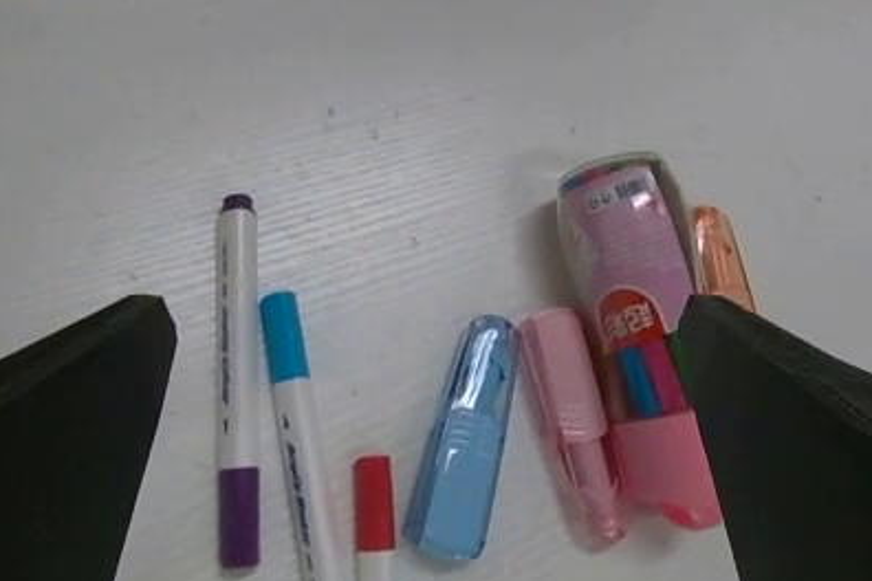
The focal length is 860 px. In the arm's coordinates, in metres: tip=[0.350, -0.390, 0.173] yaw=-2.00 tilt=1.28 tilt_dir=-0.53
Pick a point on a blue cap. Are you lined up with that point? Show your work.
Blue cap: at (287, 359)
Where the gripper would land, going straight down: (292, 428)
Gap right in the picture ~ -0.003 m
Gap up in the picture ~ 0.023 m
Picture right, in the arm's axes = (cos(yaw), sin(yaw)) = (cos(-2.00), sin(-2.00)) = (-0.416, -0.909)
Picture up, in the arm's axes = (-sin(yaw), cos(yaw)) = (0.909, -0.416)
Move = gap right * picture right + gap up * picture up = -0.003 * (-0.416, -0.909) + 0.023 * (0.909, -0.416) = (0.022, -0.007) m
New position = tip + move = (0.350, -0.390) + (0.022, -0.007) = (0.372, -0.397) m
Length of the move = sqrt(0.022**2 + (-0.007)**2) = 0.023 m
Lined up (within 0.02 m)? 0.023 >= 0.02, so no
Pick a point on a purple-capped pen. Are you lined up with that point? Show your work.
Purple-capped pen: at (238, 476)
Where the gripper would land, going straight down: (292, 428)
Gap right in the picture ~ -0.016 m
Gap up in the picture ~ -0.015 m
Picture right, in the arm's axes = (cos(yaw), sin(yaw)) = (cos(-2.00), sin(-2.00)) = (-0.416, -0.909)
Picture up, in the arm's axes = (-sin(yaw), cos(yaw)) = (0.909, -0.416)
Move = gap right * picture right + gap up * picture up = -0.016 * (-0.416, -0.909) + (-0.015) * (0.909, -0.416) = (-0.007, 0.021) m
New position = tip + move = (0.350, -0.390) + (-0.007, 0.021) = (0.343, -0.369) m
Length of the move = sqrt((-0.007)**2 + 0.021**2) = 0.022 m
Lined up (within 0.02 m)? 0.022 >= 0.02, so no
